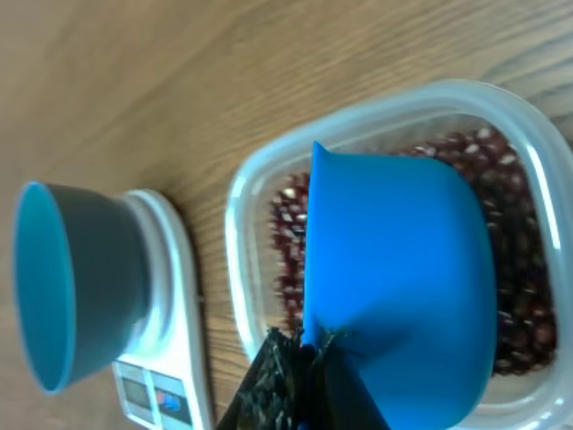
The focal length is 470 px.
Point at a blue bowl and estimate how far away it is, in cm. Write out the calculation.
Pixel: (81, 256)
Opposite edges: (81, 189), (81, 377)
Span in pixels = 377 - 189 = 188 px
Actual span ~ 14.0 cm
Distance from the camera = focal length * actual span / span in pixels = 470 * 14.0 / 188 = 35.0 cm
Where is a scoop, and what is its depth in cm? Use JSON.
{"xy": [399, 268], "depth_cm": 11.6}
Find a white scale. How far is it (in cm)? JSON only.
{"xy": [161, 370], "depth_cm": 39.9}
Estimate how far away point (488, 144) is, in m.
0.168
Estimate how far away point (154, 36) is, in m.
0.443
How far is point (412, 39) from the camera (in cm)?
24.0
